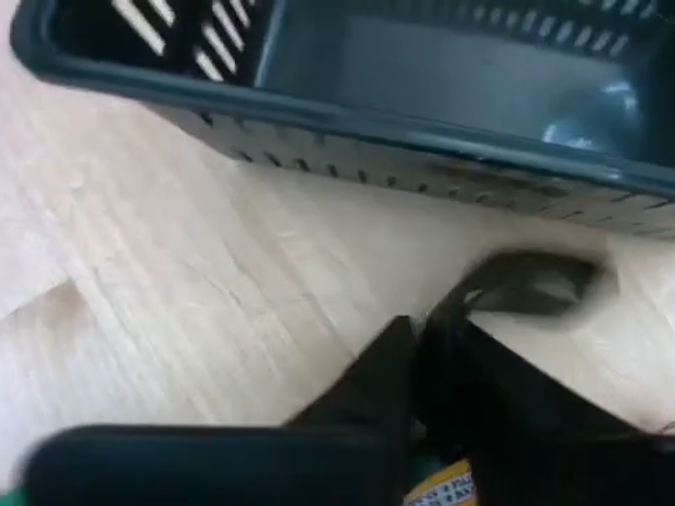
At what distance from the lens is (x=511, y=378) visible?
0.234 ft

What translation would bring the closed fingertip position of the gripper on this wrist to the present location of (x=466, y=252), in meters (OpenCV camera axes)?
(0.013, -0.021, 0.012)

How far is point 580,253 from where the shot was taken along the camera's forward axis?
0.12 meters

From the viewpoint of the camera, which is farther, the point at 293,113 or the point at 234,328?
the point at 234,328

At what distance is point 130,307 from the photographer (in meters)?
0.12

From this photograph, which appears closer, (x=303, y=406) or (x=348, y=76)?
(x=303, y=406)

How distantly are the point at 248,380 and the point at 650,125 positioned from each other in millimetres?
136

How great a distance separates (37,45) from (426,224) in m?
0.09

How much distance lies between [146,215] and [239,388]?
53 millimetres

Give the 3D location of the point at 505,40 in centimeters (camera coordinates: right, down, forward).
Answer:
(5.3, -6.7, 13.8)

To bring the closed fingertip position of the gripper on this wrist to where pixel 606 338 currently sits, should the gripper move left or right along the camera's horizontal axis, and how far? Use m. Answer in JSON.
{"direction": "right", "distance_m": 0.050}

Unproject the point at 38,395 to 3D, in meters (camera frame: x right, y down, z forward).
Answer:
(-0.071, 0.034, 0.115)

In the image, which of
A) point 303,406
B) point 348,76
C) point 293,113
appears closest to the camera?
point 293,113

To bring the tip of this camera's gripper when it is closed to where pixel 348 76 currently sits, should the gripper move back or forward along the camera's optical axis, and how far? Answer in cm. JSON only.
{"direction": "forward", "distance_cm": 2.9}

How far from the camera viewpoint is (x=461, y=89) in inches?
5.28

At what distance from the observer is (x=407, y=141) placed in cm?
7.1

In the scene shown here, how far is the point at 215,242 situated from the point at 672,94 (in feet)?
0.47

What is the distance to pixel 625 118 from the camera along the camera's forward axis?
129 millimetres

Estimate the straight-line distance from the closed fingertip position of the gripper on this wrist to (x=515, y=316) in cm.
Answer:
2.8

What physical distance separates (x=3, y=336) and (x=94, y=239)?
3.1 centimetres

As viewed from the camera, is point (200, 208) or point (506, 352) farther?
point (200, 208)

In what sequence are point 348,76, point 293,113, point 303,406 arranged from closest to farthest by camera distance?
point 293,113, point 303,406, point 348,76

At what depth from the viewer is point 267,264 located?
122 millimetres

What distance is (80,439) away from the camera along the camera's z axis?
38 mm

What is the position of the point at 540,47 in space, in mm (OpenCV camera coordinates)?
(64, -65, 137)

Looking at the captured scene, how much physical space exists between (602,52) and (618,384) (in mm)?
101

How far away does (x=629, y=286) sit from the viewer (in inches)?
4.55
